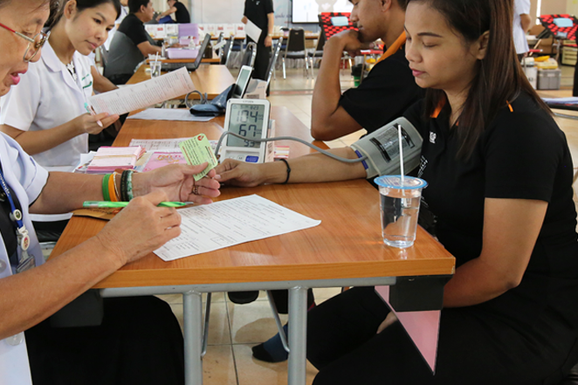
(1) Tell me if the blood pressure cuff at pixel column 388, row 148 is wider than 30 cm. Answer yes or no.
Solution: no
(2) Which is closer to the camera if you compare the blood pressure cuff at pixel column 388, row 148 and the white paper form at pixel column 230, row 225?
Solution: the white paper form
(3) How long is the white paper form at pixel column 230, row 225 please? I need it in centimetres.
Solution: 26.1 cm
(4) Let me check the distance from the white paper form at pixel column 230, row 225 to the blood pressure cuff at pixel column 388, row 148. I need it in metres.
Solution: 0.386 m
